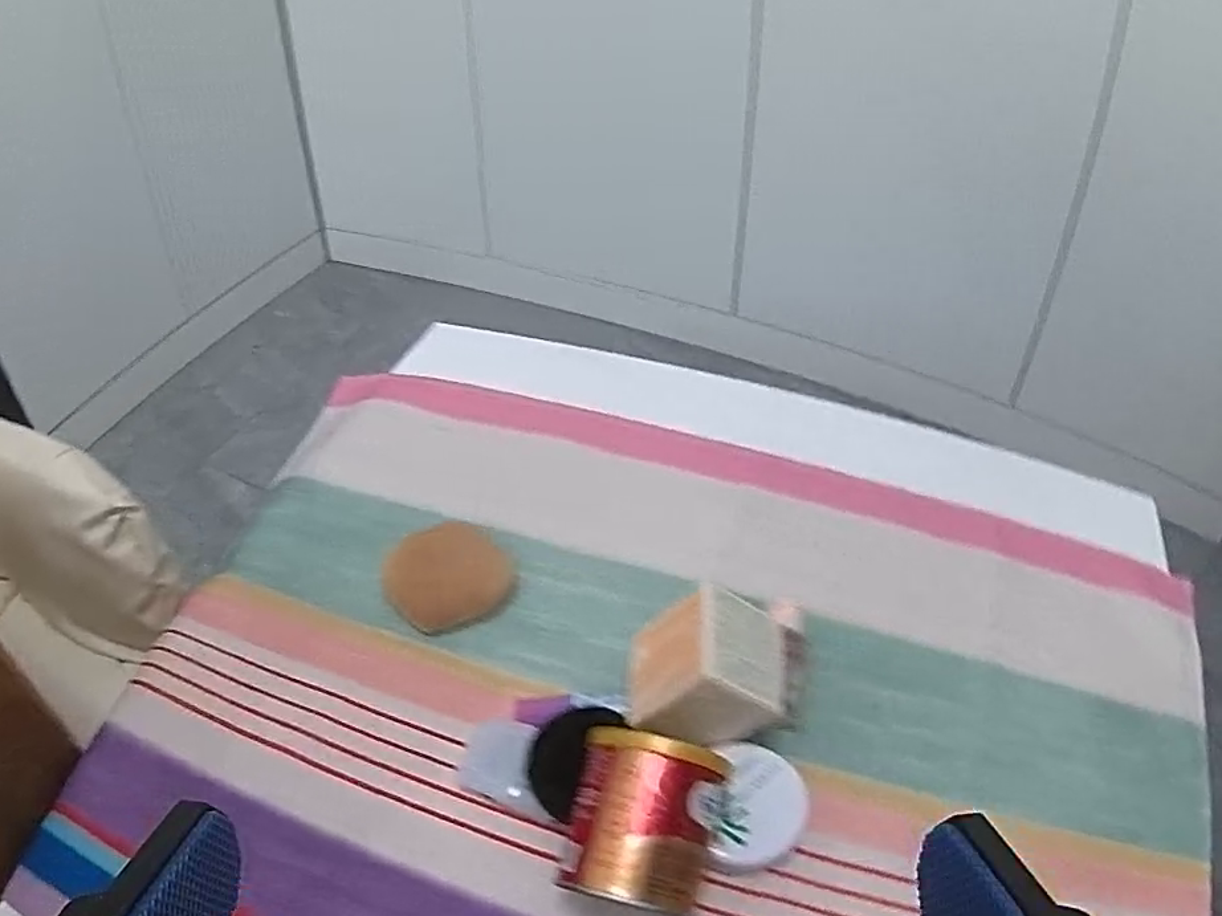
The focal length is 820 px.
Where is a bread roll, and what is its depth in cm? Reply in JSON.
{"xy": [447, 574], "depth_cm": 41.5}
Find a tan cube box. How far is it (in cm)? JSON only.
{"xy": [709, 664], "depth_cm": 31.4}
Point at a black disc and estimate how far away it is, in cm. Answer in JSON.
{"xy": [555, 765], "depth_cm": 32.6}
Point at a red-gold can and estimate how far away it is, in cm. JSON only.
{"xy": [638, 819], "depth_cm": 28.1}
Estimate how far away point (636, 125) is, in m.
1.091
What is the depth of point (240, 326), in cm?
145.7
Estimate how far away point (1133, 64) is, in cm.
66.0
